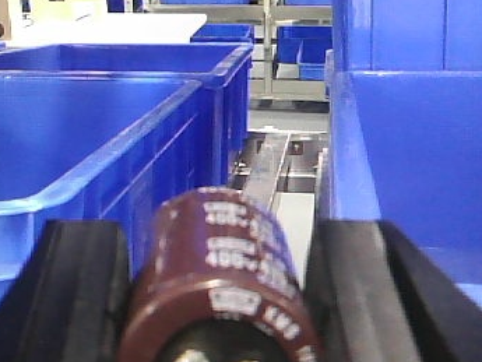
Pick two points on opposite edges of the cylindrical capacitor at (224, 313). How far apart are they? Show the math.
Actual size ≈ 2.5 cm
Opposite edges: (126, 313), (308, 313)
Size in pixels = 308 − 126 = 182 px
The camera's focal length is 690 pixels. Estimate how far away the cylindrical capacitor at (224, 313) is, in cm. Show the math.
Distance from the camera = focal length × actual size / size in pixels = 690 × 2.5 / 182 = 9.5 cm
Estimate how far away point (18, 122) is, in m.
0.679
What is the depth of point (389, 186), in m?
0.609
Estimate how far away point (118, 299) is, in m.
0.096
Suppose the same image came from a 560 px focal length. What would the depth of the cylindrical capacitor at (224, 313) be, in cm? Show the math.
Distance from the camera = focal length × actual size / size in pixels = 560 × 2.5 / 182 = 7.7 cm
